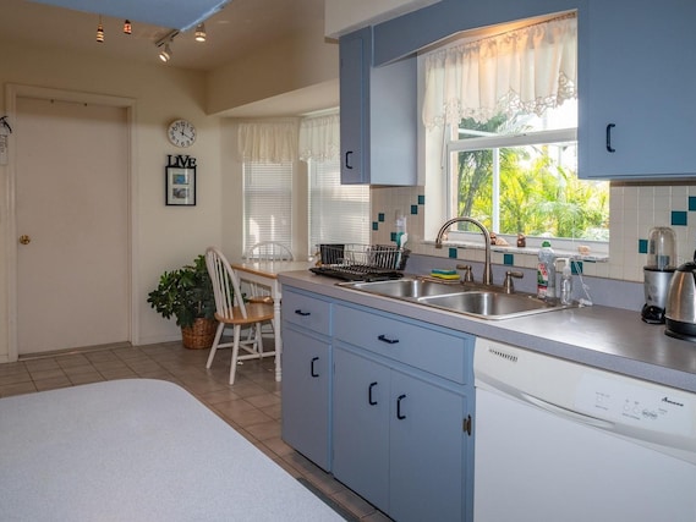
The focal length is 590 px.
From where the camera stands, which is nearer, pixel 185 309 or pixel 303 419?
pixel 303 419

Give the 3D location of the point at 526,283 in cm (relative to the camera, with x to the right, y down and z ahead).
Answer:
(74, 9, 250)

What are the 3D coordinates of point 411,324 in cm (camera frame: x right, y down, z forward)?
(23, 23, 213)

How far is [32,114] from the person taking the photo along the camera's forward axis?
4.65 meters

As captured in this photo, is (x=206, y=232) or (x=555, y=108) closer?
(x=555, y=108)

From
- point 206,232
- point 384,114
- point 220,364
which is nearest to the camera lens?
point 384,114

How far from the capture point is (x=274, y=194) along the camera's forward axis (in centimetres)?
542

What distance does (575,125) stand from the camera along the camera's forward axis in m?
2.56

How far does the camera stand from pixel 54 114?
4748 mm

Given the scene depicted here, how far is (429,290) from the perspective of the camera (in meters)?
2.69

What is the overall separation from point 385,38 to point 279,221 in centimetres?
280

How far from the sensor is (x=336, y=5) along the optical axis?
3007 millimetres

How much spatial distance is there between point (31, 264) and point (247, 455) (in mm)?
4379

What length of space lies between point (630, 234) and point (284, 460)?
71.9 inches

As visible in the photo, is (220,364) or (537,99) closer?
(537,99)

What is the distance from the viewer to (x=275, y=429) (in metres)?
3.25

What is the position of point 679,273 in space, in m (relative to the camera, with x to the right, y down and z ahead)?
(0.89, 0.03, 1.62)

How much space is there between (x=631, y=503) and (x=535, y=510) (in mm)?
312

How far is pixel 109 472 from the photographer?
38.0 inches

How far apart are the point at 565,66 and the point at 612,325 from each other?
3.56ft

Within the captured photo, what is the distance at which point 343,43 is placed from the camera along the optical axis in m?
3.08

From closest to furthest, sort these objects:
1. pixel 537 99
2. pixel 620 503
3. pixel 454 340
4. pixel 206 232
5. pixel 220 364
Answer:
pixel 620 503, pixel 454 340, pixel 537 99, pixel 220 364, pixel 206 232

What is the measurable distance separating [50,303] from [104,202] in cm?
95
